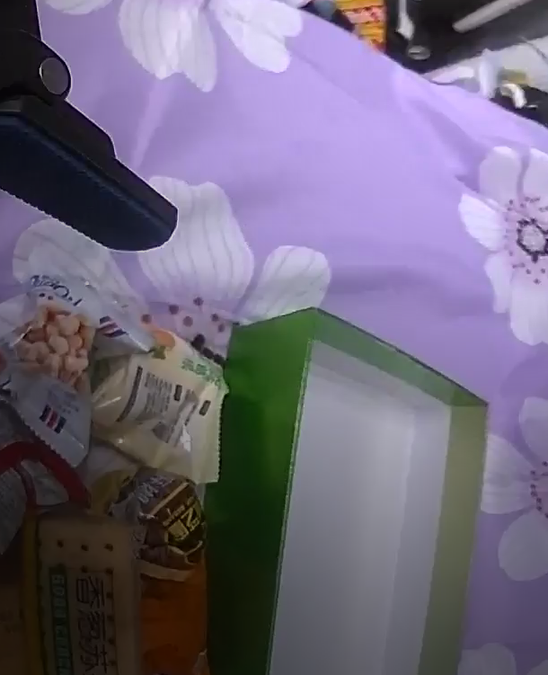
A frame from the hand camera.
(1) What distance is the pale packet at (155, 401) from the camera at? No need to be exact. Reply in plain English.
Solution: The camera is separated from the pale packet at (155, 401) by 0.26 m.
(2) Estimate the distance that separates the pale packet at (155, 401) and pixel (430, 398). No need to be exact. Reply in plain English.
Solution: The estimated distance from pixel (430, 398) to the pale packet at (155, 401) is 0.24 m.
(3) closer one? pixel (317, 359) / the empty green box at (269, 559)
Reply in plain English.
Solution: The nearer to the camera, of pixel (317, 359) and the empty green box at (269, 559), is the empty green box at (269, 559).
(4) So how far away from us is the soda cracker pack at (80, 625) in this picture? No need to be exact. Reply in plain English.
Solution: The camera is separated from the soda cracker pack at (80, 625) by 0.20 m.
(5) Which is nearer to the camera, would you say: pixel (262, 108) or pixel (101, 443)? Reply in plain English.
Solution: In this photo, of pixel (262, 108) and pixel (101, 443), the one closer to the camera is pixel (101, 443).
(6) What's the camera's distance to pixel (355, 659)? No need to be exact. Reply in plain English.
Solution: The distance between the lens and pixel (355, 659) is 0.37 m.
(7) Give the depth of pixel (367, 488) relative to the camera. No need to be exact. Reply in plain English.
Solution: The distance from the camera to pixel (367, 488) comes out to 0.40 m.
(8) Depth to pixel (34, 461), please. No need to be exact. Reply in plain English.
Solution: The camera is separated from pixel (34, 461) by 0.22 m.
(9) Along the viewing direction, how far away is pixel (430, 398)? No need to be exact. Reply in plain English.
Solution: From the viewpoint of this photo, pixel (430, 398) is 0.42 m away.
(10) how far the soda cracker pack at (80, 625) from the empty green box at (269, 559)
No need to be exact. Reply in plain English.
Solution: The straight-line distance between the soda cracker pack at (80, 625) and the empty green box at (269, 559) is 0.10 m.
